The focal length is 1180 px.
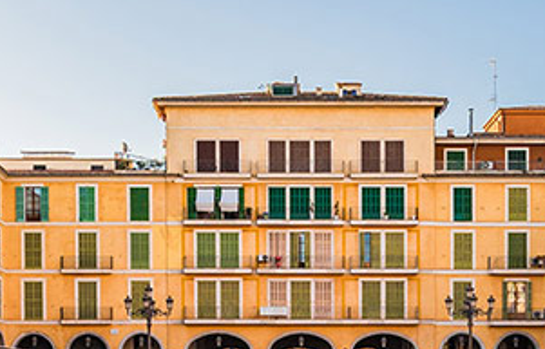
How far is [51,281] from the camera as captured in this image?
6669 centimetres

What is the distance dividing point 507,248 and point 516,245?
563mm

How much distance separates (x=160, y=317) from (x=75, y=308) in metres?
4.73

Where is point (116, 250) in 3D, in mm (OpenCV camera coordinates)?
(-8722, 4288, 66754)

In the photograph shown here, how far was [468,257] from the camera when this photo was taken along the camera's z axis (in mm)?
65913

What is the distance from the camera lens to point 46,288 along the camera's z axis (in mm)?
66570

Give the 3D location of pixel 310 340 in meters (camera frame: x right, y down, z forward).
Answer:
(2.28, 9.97, 70.15)

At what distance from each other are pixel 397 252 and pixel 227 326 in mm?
10492

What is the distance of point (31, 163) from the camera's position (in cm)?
7702

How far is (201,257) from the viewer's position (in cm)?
6667

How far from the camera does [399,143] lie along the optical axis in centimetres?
6745

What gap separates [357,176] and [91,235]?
1535cm

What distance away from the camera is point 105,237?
219ft

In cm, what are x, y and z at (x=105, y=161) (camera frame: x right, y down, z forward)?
(-1097, -82, 7880)

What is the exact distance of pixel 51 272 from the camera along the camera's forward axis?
219ft

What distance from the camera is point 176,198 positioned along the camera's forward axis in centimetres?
6700

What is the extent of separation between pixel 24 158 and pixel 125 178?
1315cm

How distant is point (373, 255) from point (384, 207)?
2.85 m
